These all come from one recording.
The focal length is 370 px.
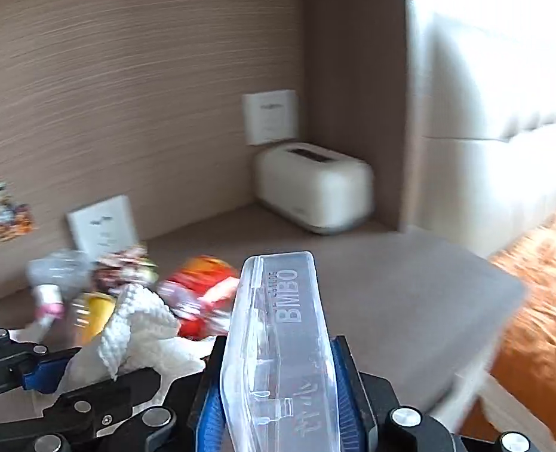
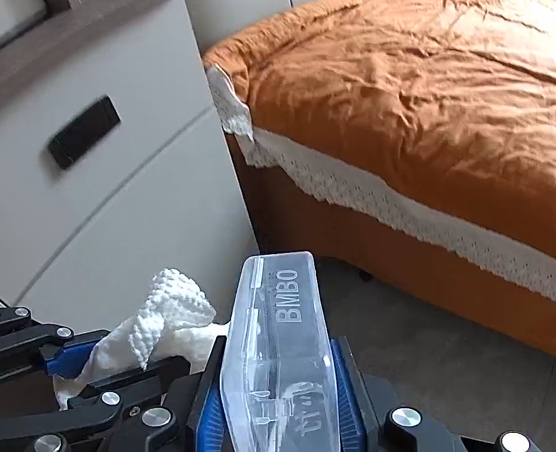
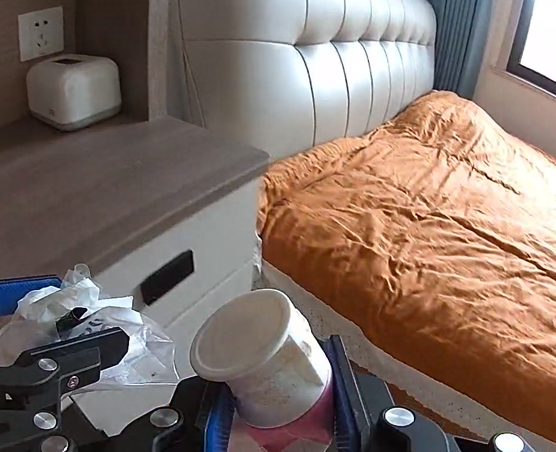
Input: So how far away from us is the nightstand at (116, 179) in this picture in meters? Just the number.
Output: 0.361
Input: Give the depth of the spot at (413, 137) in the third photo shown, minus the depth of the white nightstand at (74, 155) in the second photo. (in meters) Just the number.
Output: 1.019
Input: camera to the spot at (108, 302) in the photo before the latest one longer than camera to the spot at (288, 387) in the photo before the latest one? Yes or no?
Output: yes
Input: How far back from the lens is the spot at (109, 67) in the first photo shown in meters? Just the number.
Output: 0.416
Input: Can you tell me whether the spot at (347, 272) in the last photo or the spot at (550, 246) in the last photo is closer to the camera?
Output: spot at (347, 272) in the last photo
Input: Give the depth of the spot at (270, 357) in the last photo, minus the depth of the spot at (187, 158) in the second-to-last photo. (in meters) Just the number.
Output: -0.344
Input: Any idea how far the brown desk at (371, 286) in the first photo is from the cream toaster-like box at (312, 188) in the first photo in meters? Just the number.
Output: 0.158
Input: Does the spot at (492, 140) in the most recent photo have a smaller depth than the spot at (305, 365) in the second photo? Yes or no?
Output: no
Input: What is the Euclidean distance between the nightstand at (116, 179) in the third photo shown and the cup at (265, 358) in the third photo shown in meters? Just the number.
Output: 0.337
